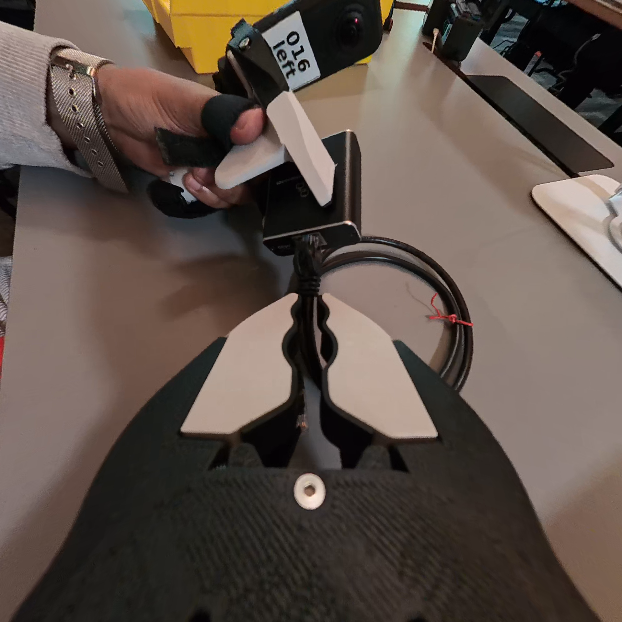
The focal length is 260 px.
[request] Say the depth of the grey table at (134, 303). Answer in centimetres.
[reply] 17.3 cm
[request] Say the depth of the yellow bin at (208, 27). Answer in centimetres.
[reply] 27.7 cm
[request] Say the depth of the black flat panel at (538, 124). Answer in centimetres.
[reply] 40.0 cm
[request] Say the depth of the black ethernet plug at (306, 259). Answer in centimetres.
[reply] 13.8 cm
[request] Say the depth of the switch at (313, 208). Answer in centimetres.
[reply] 13.8 cm
